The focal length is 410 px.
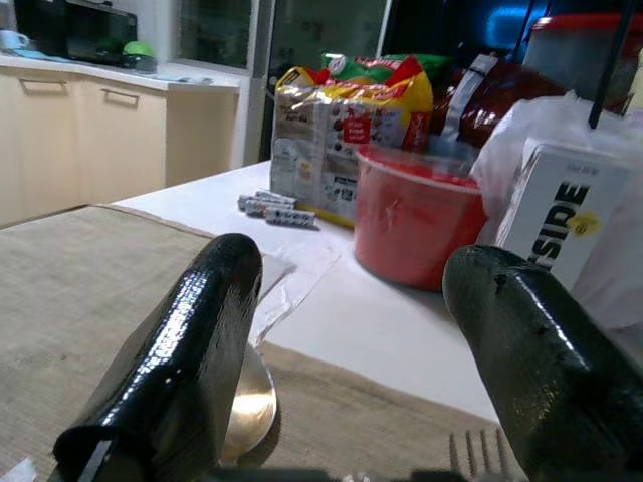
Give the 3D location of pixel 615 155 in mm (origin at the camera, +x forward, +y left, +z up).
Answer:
(208, -154, 42)

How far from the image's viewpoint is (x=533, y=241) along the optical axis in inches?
8.89

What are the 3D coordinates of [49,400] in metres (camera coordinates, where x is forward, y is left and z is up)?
(0.157, 0.104, -0.064)

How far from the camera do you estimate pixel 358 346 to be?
8.81 inches

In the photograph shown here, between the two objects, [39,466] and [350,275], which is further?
[350,275]

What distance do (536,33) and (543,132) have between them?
0.23 meters

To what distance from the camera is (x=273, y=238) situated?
349 mm

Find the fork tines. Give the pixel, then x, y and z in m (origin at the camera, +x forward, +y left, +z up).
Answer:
(482,441), at (0.169, -0.069, -0.087)

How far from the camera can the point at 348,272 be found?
31.1 cm

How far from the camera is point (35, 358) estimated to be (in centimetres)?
17.5

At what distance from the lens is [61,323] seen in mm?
199

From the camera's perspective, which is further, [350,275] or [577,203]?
[350,275]

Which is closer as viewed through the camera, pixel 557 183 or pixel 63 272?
pixel 557 183

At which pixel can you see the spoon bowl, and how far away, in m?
[246, 402], 0.165 m

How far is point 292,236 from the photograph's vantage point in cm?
36.1

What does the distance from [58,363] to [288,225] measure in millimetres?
234

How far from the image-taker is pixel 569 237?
0.718 ft

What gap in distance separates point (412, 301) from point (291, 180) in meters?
0.20

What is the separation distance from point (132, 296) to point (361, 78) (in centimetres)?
34.3
